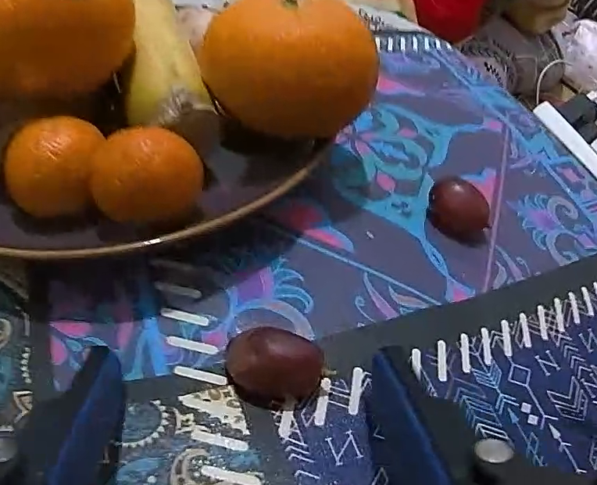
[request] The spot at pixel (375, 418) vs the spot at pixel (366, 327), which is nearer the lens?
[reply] the spot at pixel (375, 418)
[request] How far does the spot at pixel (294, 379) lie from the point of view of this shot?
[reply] 120 millimeters
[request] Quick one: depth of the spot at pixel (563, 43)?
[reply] 757 millimeters
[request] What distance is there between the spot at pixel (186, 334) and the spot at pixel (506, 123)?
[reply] 212 millimeters
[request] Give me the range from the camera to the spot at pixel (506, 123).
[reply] 250 millimeters
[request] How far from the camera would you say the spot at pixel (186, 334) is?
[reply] 135 millimeters
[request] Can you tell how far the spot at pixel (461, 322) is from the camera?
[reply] 153 millimeters
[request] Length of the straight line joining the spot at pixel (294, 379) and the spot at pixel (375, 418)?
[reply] 23 millimeters
